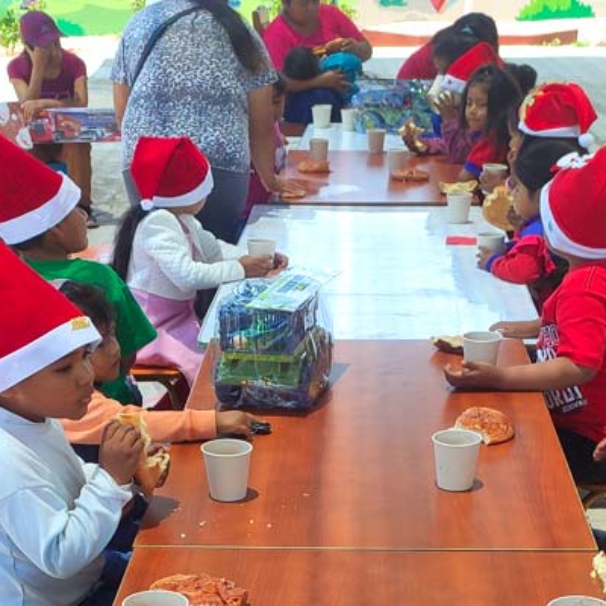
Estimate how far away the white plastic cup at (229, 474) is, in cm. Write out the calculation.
Opposite edges: (226, 438), (226, 502)
Actual size ≈ 14.7 cm
Apparent size = 502 - 438 = 64 px
Focal length ≈ 1060 px
Distance from the camera = focal length × actual size / apparent size = 1060 × 14.7 / 64 = 243.5 cm
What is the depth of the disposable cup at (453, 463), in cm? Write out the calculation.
Opposite edges: (457, 427), (457, 492)
Actual size ≈ 15.0 cm
Apparent size = 492 - 427 = 65 px
Distance from the camera = focal length × actual size / apparent size = 1060 × 15.0 / 65 = 244.6 cm
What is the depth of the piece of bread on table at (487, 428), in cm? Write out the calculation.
Opposite edges: (463, 410), (511, 439)
Actual size ≈ 14.4 cm
Apparent size = √((511 - 463)² + (439 - 410)²) = 56 px
Distance from the camera = focal length × actual size / apparent size = 1060 × 14.4 / 56 = 272.6 cm
